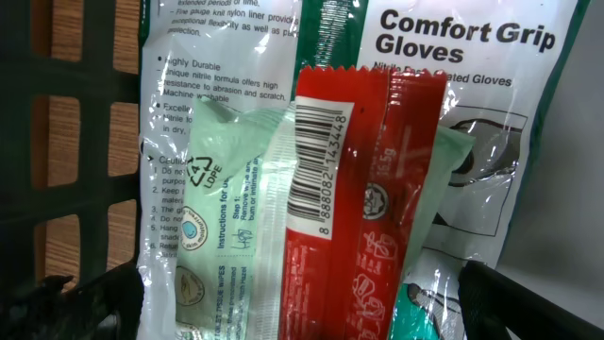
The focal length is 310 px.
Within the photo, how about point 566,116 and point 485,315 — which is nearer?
point 485,315

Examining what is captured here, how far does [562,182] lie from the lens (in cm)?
10.0

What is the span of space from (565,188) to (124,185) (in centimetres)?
15.0

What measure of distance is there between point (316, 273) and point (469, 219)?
55 mm

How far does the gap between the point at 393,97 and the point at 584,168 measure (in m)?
0.082

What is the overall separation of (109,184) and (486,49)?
5.00 inches

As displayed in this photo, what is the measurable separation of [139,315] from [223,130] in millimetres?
60

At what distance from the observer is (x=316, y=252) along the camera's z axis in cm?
7.4

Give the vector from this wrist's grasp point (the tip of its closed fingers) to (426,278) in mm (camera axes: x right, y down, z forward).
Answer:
(43, 3, 8)

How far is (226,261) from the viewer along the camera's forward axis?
8.8 cm

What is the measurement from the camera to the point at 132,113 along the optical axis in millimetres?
106

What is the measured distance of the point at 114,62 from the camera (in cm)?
9.8

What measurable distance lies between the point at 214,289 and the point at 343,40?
8.5 centimetres

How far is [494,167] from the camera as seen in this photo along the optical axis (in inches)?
3.69

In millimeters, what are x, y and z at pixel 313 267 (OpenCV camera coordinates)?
(3, 24, 75)

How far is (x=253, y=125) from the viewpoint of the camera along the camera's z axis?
0.299 feet

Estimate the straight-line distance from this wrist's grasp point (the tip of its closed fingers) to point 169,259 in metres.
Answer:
0.051

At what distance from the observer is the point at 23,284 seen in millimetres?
85

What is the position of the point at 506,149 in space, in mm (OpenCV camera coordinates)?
(62, -6, 93)

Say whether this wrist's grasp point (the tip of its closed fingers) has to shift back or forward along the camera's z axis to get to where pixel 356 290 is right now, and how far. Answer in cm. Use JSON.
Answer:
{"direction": "back", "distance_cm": 2.5}

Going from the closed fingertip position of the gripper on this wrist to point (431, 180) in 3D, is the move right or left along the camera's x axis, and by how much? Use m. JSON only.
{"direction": "right", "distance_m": 0.032}

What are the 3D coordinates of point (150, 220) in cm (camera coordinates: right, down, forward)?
(-5.5, 1.8, 11.0)

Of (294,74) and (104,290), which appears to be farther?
(294,74)

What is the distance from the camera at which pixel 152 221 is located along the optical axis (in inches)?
4.34

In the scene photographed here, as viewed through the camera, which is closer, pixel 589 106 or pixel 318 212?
pixel 318 212
